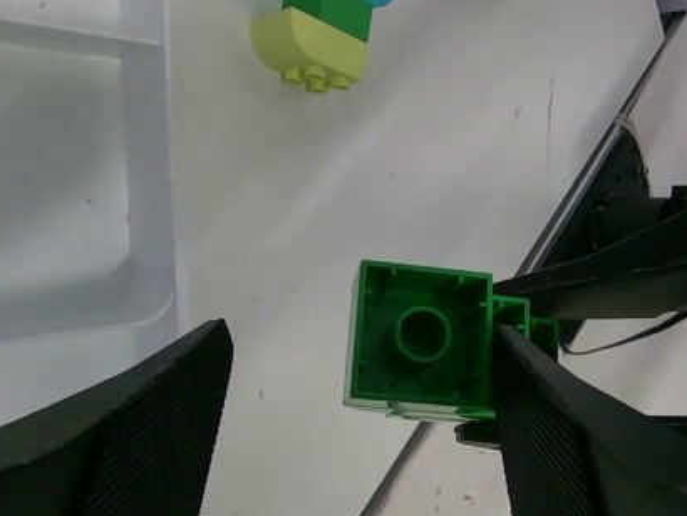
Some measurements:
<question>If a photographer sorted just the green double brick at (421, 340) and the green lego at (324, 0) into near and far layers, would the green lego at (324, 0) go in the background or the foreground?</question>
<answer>The background</answer>
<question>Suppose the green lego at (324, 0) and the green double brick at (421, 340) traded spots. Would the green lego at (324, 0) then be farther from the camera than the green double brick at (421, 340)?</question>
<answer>No</answer>
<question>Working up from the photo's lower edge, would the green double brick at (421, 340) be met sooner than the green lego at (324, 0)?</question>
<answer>Yes</answer>
